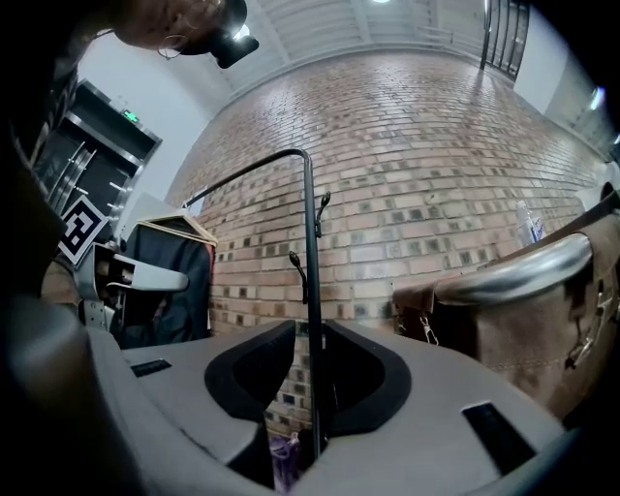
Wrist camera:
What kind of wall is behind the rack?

It is a brick wall in tan and brownish tones with some darker bricks.

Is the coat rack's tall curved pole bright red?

No, it's black.

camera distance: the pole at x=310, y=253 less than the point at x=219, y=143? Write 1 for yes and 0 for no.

1

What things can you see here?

There is a black rack with hooks, dark clothing on a hanger, a brown bag, a plastic bottle, a black and white square marker, a dark door and part of a person's face.

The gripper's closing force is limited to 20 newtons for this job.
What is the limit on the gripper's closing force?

The closing force is limited to 20 newtons.

